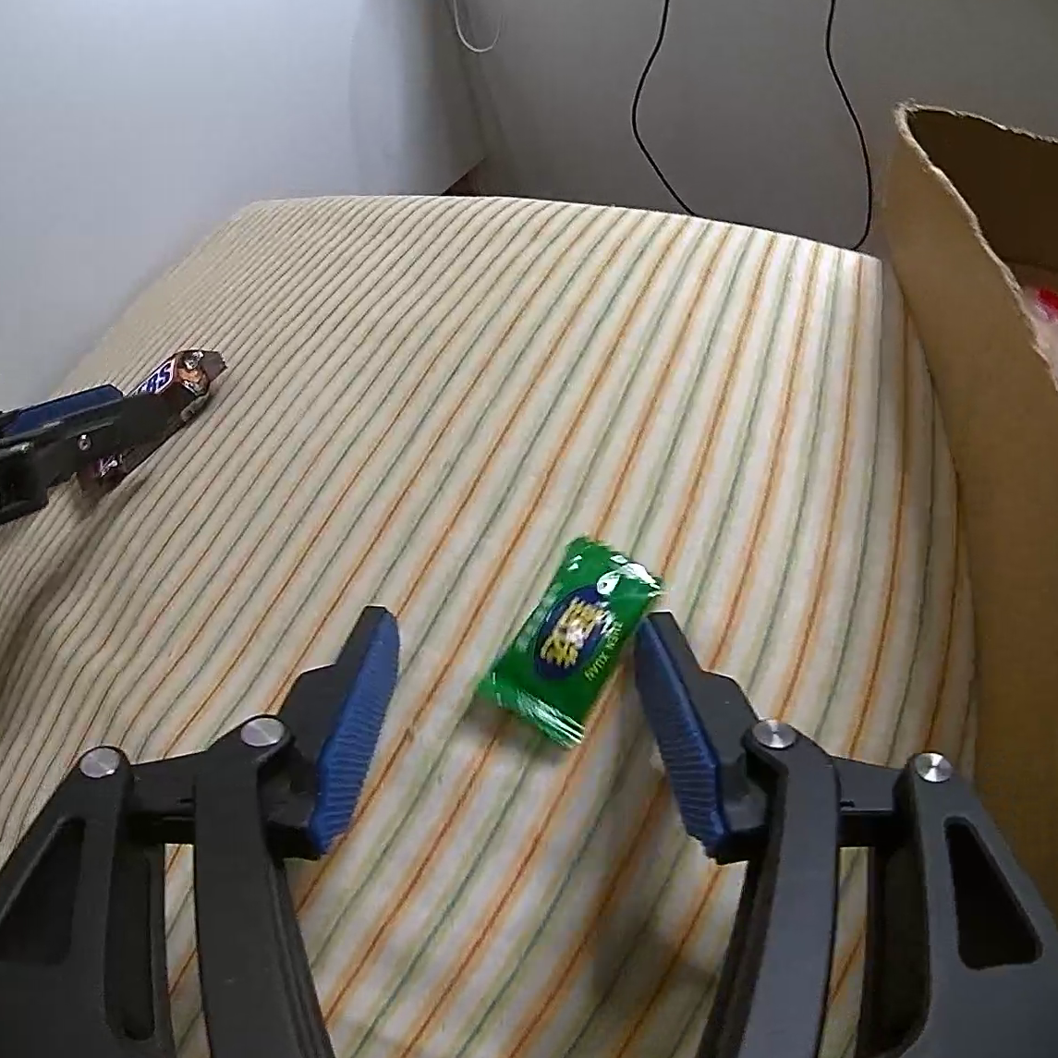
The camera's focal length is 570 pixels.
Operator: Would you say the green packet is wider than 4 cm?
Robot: No
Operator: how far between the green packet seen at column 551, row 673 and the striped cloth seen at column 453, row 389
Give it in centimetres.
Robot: 9.6 cm
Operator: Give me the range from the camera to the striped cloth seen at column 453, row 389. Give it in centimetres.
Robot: 17.6 cm
